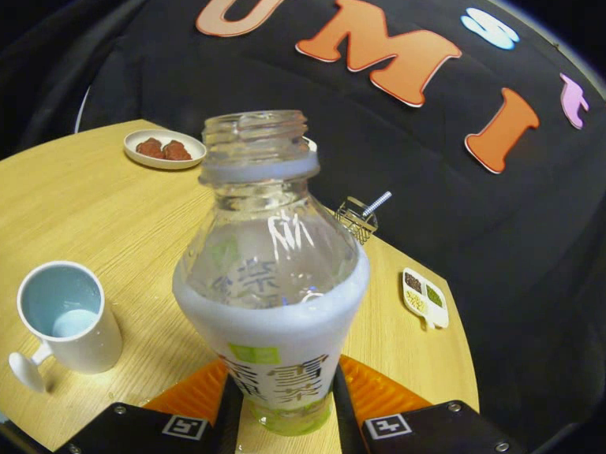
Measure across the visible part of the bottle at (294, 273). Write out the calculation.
Physical span ≈ 5.8 cm
Endpoints: (184, 251), (366, 288)
Span in pixels = √((366 - 184)² + (288 - 251)²) = 186 px
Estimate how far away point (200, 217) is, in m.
0.42
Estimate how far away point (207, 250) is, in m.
0.07
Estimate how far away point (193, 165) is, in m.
0.56
